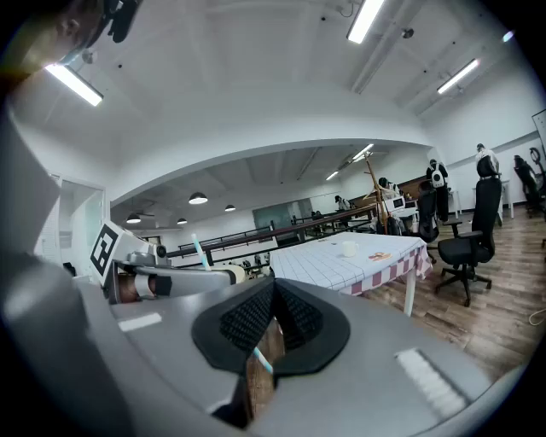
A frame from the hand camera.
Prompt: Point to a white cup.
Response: x=348, y=248

